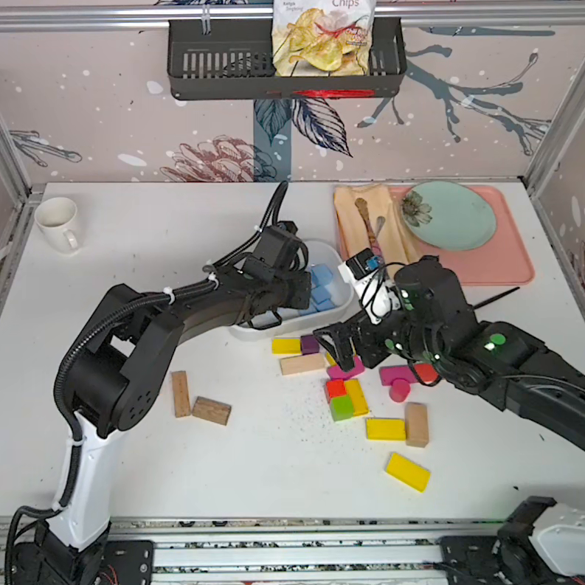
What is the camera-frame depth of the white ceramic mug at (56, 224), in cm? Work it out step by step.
Opposite edges: (56, 196), (56, 251)
Physical size ≈ 11.0 cm
Size in the image = 251 − 196 = 55 px
Focal length ≈ 540 px
Distance from the camera = focal length × physical size ÷ size in the image = 540 × 11.0 ÷ 55 = 108.0 cm
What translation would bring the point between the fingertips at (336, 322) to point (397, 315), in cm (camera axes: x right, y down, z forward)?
6.2, -2.7, -10.5
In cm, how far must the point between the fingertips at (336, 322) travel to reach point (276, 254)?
13.6
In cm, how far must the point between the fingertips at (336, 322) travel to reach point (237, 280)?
17.0
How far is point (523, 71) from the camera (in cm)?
105.9
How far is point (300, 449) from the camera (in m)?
0.856
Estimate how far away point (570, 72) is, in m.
1.057
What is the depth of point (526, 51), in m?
1.026
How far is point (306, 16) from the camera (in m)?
0.876
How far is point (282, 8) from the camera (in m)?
0.887
